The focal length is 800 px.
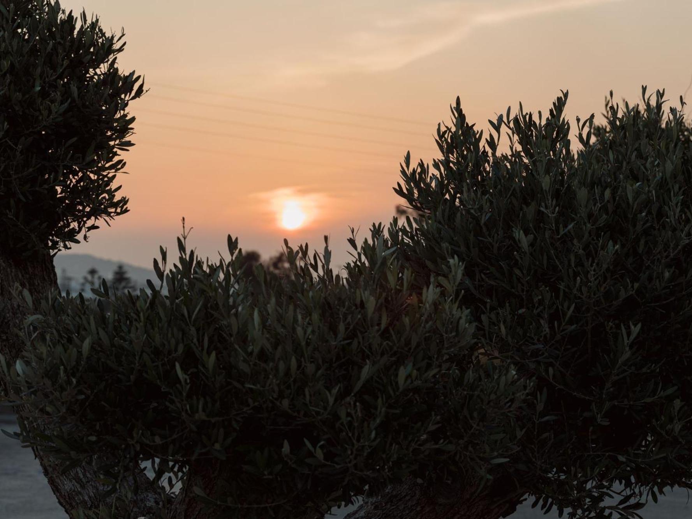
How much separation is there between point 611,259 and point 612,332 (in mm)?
496

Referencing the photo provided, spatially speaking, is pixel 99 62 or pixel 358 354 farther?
pixel 99 62

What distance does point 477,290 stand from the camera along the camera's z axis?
5.36 meters

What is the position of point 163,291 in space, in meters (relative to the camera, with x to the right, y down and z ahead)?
(-1.05, 0.18, 4.60)

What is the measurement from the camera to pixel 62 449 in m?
4.56

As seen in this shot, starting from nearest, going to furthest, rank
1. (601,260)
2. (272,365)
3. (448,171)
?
(272,365)
(601,260)
(448,171)

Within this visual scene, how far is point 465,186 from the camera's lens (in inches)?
219

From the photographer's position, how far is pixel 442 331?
4.36 m

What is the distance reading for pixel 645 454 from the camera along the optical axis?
5414 mm

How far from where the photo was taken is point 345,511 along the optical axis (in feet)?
42.0

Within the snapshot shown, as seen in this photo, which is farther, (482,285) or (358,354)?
(482,285)

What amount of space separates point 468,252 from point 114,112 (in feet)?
10.4

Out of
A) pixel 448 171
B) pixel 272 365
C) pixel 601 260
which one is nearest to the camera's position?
pixel 272 365

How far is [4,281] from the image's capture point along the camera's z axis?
642 centimetres

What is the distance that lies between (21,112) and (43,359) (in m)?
2.51

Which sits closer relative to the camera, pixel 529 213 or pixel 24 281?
pixel 529 213

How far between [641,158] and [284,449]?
3561 mm

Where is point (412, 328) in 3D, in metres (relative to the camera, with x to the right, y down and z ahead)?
(0.37, 0.38, 4.36)

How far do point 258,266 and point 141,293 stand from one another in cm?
73

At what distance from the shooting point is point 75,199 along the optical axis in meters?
6.49

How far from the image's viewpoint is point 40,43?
640 cm

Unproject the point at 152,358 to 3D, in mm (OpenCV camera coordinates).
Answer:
(-1048, 537, 4313)

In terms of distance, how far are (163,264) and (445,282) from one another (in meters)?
1.61
